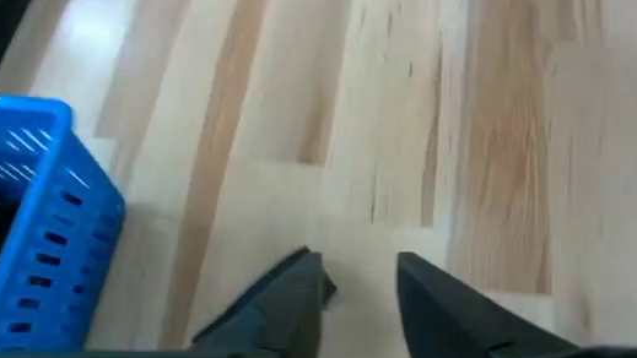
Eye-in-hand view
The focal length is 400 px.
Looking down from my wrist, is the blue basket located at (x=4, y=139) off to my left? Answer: yes
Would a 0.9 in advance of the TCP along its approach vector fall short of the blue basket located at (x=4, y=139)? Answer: yes
